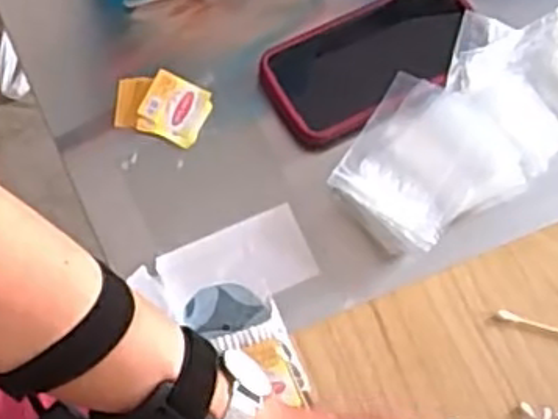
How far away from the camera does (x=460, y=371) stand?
1.834ft

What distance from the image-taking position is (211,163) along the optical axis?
0.667 m

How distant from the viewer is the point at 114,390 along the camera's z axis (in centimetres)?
40.1

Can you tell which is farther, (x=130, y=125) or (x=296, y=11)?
(x=296, y=11)

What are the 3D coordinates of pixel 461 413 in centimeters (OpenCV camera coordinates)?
(11.0, 12.4, 54.7)

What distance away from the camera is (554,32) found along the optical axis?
2.348 ft

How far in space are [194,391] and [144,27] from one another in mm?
404

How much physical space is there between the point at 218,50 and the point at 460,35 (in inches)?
7.83

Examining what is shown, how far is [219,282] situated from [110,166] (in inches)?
5.71

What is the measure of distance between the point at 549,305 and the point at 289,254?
177 mm

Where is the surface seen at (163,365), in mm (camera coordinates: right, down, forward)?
(-53, 72, 407)

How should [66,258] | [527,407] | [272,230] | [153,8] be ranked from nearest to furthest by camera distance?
[66,258] < [527,407] < [272,230] < [153,8]

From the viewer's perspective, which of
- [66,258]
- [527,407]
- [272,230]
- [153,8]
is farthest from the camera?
[153,8]

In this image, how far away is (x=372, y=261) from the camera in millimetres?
653

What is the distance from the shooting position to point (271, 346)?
542 millimetres

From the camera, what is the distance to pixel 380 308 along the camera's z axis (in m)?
0.566

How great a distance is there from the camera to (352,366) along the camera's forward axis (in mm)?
552

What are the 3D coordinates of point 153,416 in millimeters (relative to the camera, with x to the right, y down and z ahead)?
(-58, 95, 405)

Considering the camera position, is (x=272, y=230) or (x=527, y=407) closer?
(x=527, y=407)

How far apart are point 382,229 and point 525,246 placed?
0.315ft

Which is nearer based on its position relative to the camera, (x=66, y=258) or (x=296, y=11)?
(x=66, y=258)

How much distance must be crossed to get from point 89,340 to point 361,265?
0.966 feet

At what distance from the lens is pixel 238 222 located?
647 millimetres
